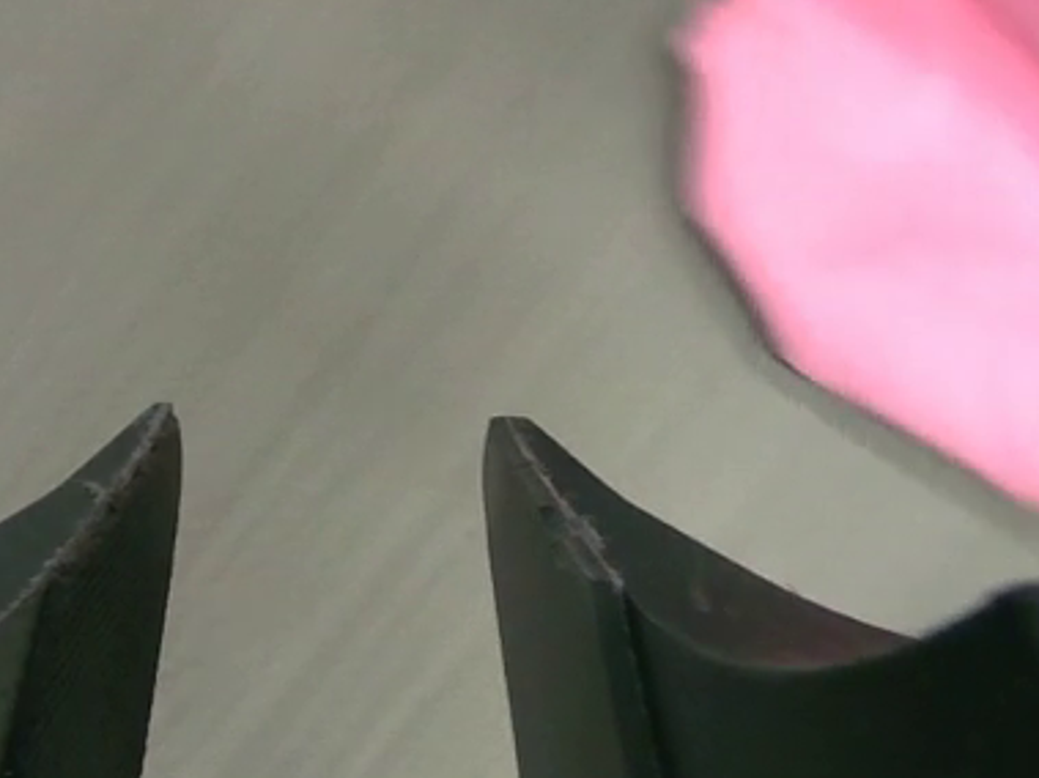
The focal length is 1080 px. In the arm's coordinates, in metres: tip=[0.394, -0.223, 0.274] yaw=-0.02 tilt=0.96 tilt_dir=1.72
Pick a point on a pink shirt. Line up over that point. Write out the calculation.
Pink shirt: at (966, 184)
Spot straight below the gripper: (509, 390)
Gap right in the picture ≈ 0.160 m
Gap up in the picture ≈ 0.071 m
Picture right, in the arm's axes = (cos(yaw), sin(yaw)) = (cos(-0.02), sin(-0.02)) = (1.000, -0.020)
Picture up, in the arm's axes = (-sin(yaw), cos(yaw)) = (0.020, 1.000)
Move = gap right × picture right + gap up × picture up = 0.160 × (1.000, -0.020) + 0.071 × (0.020, 1.000) = (0.161, 0.068) m
Target = tip + move = (0.394, -0.223) + (0.161, 0.068) = (0.555, -0.155) m
Distance to move = √(0.161² + 0.068²) = 0.175 m
Lined up before moving (within 0.02 m)? 0.175 ≥ 0.02, so no
